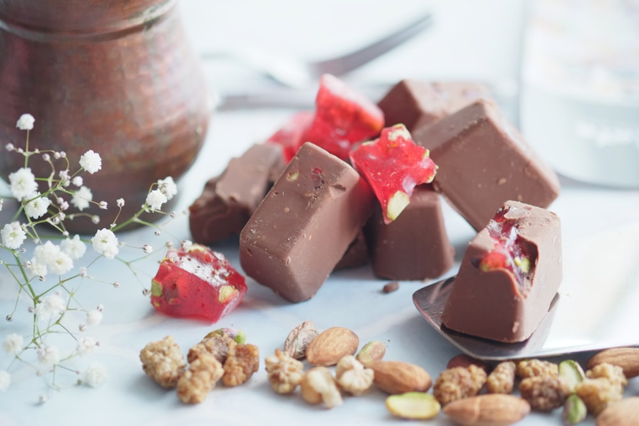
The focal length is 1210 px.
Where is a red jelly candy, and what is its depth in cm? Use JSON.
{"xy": [393, 168], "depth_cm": 36.6}
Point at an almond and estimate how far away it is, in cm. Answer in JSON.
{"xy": [400, 377], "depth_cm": 33.2}
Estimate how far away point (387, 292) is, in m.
0.377
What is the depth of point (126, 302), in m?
0.370
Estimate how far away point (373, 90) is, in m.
0.478
